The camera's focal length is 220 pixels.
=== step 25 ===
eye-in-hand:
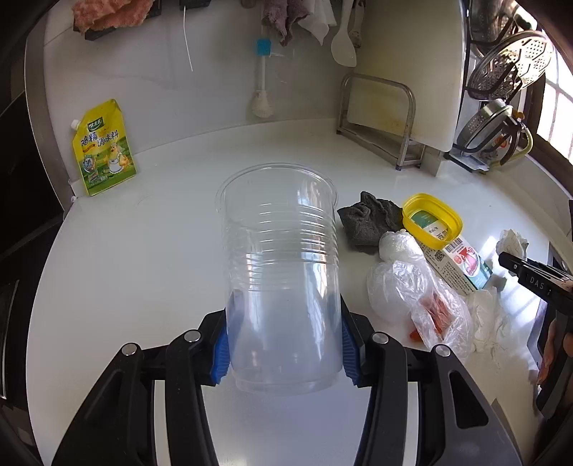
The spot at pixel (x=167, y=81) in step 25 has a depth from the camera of 292 millimetres.
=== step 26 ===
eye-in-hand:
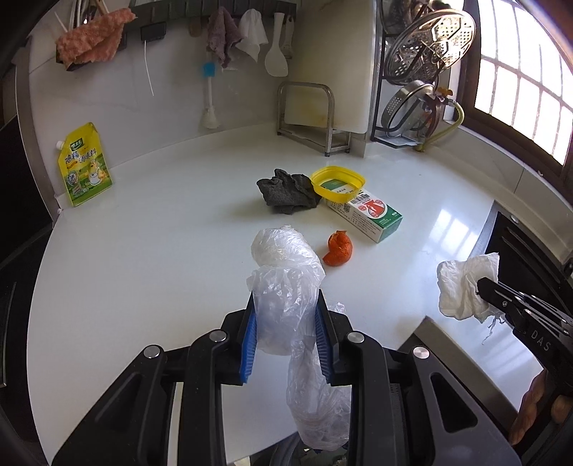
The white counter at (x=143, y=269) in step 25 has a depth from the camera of 200 millimetres.
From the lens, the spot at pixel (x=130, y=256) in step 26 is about 239 millimetres away.
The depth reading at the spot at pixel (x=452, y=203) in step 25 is 307 millimetres.
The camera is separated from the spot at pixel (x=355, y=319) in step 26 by 191 millimetres.
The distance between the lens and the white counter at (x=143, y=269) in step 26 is 225 millimetres.
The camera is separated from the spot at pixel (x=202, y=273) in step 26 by 227 millimetres.
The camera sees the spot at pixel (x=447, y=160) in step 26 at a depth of 537 millimetres.
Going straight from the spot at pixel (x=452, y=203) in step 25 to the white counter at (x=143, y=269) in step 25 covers 474 millimetres.
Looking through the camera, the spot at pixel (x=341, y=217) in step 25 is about 196 millimetres away.
